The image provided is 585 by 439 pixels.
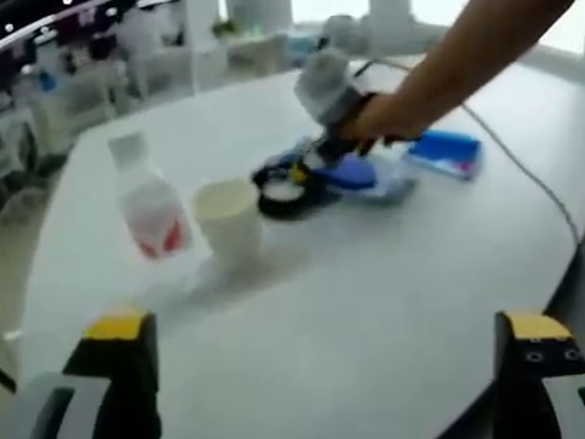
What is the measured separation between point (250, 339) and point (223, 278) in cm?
8.5

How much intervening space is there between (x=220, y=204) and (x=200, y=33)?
565.5cm

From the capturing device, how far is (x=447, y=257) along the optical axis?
30.5 cm

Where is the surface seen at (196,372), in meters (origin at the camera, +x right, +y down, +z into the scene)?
(-0.087, 0.136, 0.235)

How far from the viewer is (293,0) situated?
368.8cm

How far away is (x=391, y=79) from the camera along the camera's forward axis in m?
0.962

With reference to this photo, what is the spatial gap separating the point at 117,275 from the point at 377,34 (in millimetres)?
1924

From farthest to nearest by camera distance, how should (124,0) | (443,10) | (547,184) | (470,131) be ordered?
(124,0)
(443,10)
(470,131)
(547,184)

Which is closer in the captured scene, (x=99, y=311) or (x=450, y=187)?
(x=99, y=311)

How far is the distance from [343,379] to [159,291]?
0.710 ft

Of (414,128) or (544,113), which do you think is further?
(544,113)

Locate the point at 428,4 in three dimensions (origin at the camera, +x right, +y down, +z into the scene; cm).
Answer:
(125.1, -201.0, 211.5)

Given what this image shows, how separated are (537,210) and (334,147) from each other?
1.028 ft

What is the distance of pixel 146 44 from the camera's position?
1.994m

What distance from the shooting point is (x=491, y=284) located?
0.865 ft

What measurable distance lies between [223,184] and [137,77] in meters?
2.171

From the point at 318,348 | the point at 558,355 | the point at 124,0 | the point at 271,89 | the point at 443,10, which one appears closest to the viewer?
the point at 558,355

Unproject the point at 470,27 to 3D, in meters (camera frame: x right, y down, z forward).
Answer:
(0.151, -0.164, 0.189)

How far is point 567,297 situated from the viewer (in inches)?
8.67

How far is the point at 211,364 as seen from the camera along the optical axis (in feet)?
0.793

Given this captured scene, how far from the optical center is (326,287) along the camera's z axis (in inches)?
11.79

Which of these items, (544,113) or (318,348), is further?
(544,113)

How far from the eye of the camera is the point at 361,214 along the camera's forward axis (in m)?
0.384
